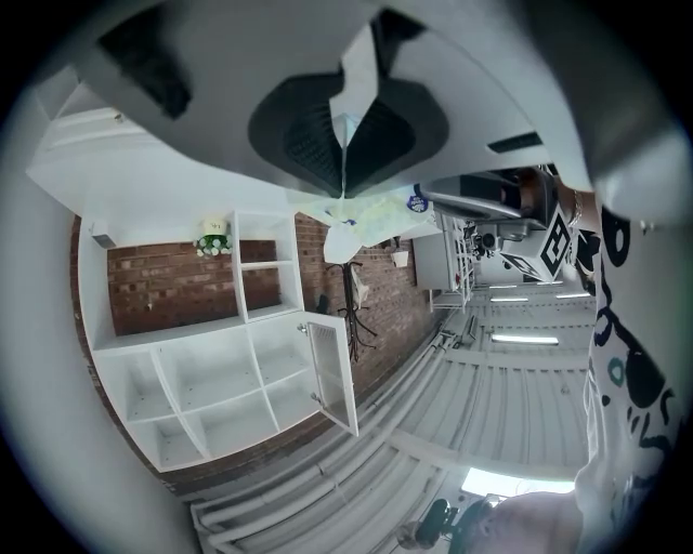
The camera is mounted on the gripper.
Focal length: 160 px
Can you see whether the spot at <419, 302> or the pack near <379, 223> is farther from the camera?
The spot at <419, 302>.
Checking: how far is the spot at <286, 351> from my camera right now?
97.5 cm.
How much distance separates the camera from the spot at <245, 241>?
88.8 cm.
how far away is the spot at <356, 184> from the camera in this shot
9.6 cm.
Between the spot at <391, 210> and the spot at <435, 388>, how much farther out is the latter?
182.4 cm.
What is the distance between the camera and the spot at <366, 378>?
160.6 cm.
